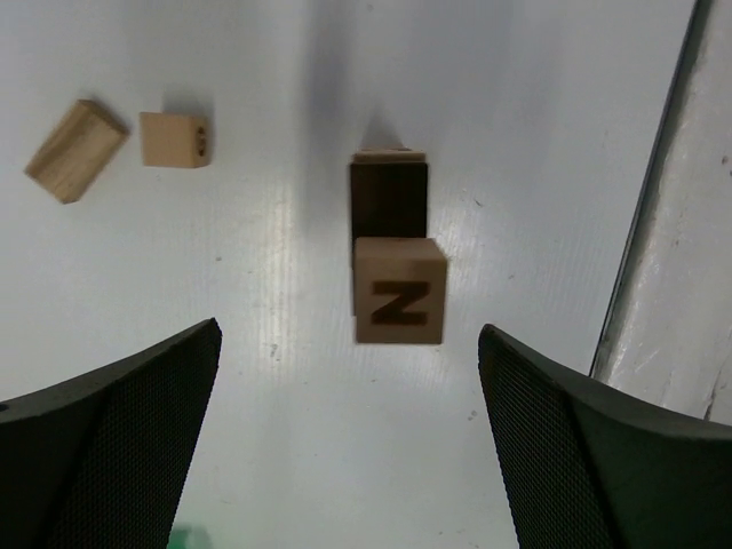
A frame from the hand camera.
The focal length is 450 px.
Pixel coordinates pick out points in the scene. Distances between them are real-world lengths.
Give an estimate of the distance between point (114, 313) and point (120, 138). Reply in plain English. They're about 12.2cm apart.
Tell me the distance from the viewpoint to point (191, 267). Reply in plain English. 30.6cm from the camera.
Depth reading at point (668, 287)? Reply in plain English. Point (668, 287) sits about 31.6cm away.
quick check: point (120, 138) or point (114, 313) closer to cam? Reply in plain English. Point (120, 138).
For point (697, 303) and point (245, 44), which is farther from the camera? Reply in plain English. That would be point (697, 303).
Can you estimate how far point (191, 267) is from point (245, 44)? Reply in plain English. The distance is about 14.7cm.
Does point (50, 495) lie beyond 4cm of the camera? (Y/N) Y.
